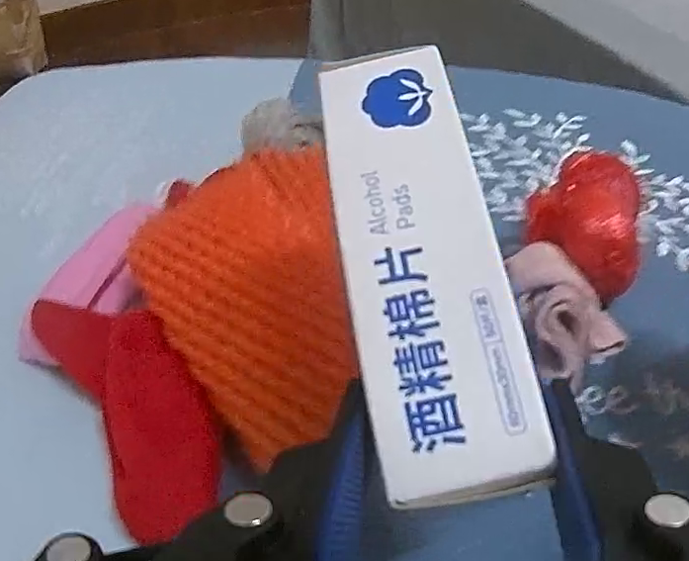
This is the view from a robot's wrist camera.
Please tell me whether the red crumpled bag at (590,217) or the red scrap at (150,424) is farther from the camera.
The farther one is the red crumpled bag.
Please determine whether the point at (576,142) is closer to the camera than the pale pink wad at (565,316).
no
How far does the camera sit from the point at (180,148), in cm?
Its depth is about 37.6 centimetres.
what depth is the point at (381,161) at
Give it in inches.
It's roughly 5.0 inches from the lens.
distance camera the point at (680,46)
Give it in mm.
Looks like 674 millimetres.
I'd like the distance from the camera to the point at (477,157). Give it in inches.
That's 14.3 inches.
